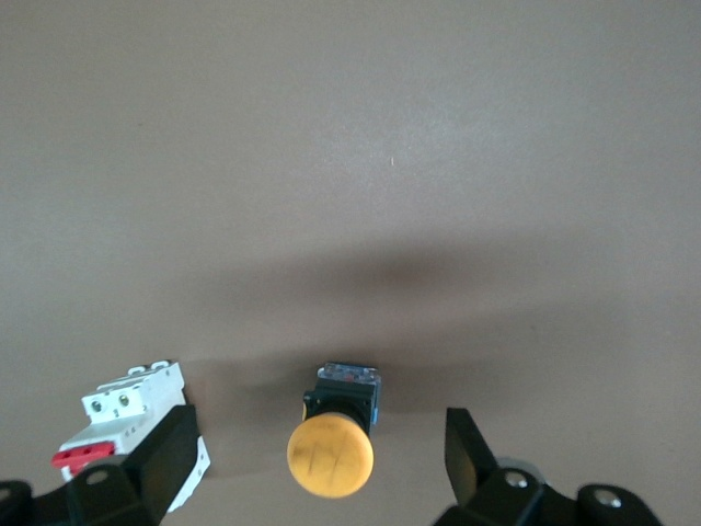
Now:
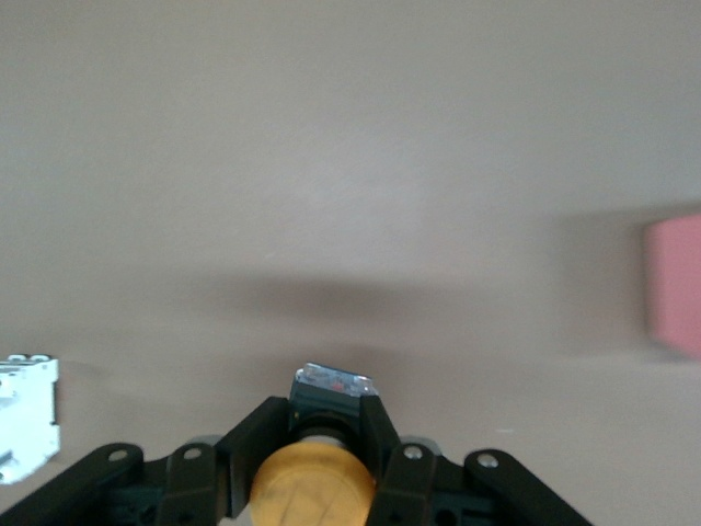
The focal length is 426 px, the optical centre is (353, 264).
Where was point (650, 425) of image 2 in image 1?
out of view
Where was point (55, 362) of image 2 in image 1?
[176, 365]
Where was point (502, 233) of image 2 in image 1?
out of view
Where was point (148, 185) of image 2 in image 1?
[217, 125]
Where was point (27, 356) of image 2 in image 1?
[147, 366]
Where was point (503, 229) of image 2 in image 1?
out of view
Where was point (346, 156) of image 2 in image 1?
[454, 0]
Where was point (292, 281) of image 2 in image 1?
[427, 189]
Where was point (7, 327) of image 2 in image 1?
[116, 339]
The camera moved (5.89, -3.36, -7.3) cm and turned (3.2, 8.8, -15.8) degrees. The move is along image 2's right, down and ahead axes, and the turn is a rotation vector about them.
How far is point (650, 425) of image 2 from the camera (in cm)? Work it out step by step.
In image 1: out of view, so can't triangulate
Estimated depth ≈ 33.2 cm
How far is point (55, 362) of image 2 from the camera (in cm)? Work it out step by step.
In image 1: (176, 365)
Lens distortion: small
With the camera's turn undone = (176, 365) rotated by (-3.2, -8.8, 15.8) degrees = (64, 333)
Parallax in y = 333 − 362 = -29 px
Pixels from centre = 333 − 264 = 69 px
Depth = (focal length × move down − pixels from centre × move ahead) ÷ parallax = (426 × (-3.36) − 69 × (-7.3)) ÷ (-29) = (-1431.36 − (-503.7)) ÷ (-29) = -927.66 ÷ (-29) = 32.0 cm
